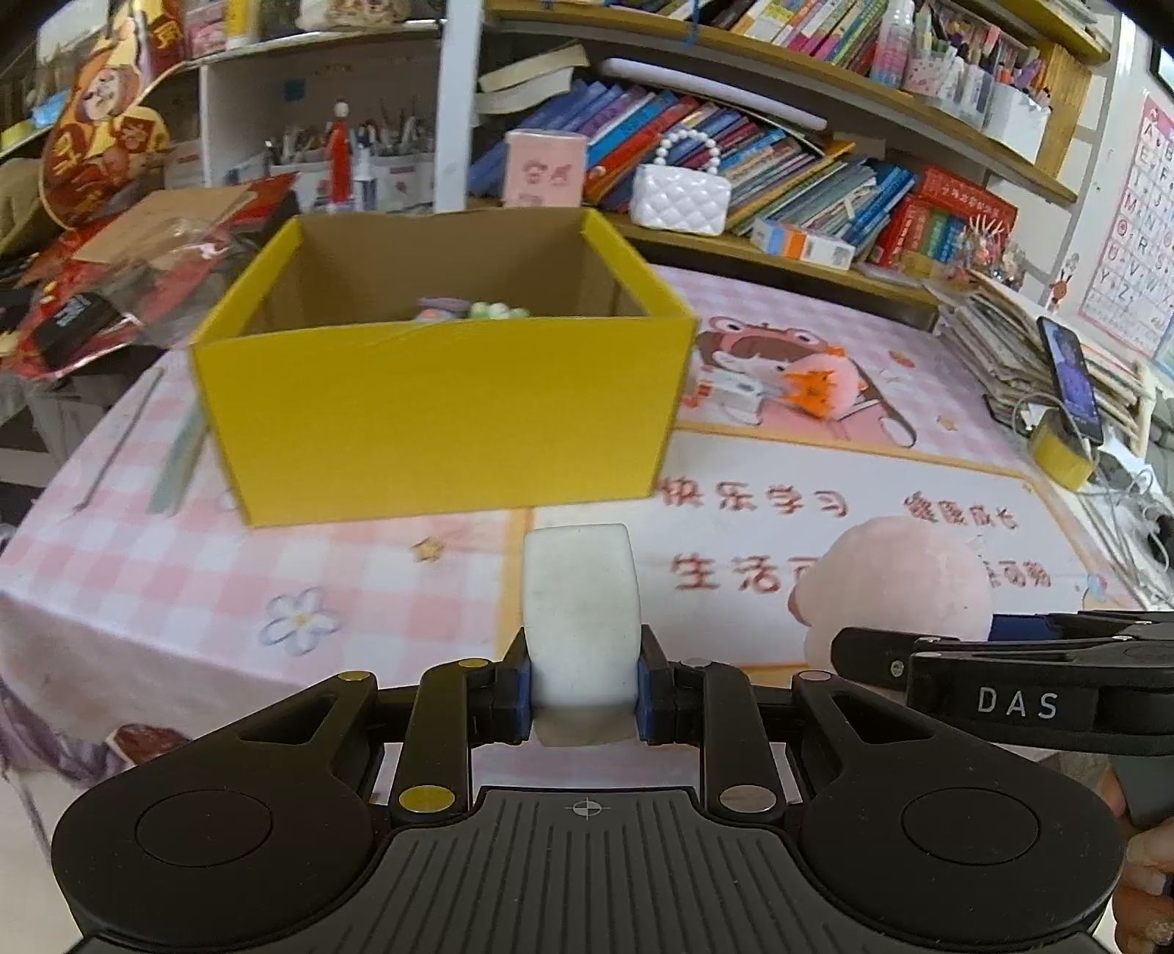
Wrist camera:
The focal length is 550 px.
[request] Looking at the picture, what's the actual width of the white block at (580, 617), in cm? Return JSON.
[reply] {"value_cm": 2.6}
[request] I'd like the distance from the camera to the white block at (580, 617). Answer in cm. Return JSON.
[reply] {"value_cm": 12.4}
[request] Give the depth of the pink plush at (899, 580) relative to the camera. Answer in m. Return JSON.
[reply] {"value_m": 0.171}
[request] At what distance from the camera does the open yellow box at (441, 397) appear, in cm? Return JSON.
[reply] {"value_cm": 23.6}
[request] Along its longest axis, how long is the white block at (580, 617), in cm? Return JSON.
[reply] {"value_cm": 5.5}
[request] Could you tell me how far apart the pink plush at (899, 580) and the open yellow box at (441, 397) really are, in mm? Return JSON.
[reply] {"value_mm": 202}
